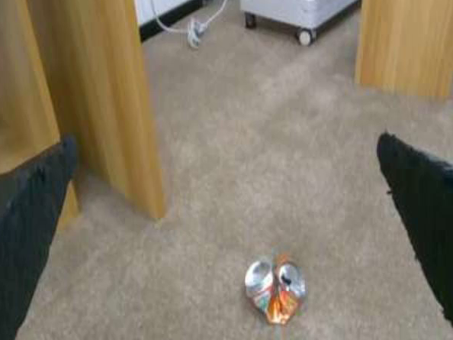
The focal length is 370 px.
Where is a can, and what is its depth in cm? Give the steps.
Position in the image: (274, 289)
Opposite edges: (254, 307), (299, 267)
Span in the image = sqrt((299 - 254)^2 + (307 - 267)^2) = 60 px
True span: about 9.0 cm
Distance from the camera = focal length * true span / span in the image = 370 * 9.0 / 60 = 55.5 cm
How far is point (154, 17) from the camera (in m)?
1.521
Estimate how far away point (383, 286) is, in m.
0.592
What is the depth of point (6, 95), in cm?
79.9
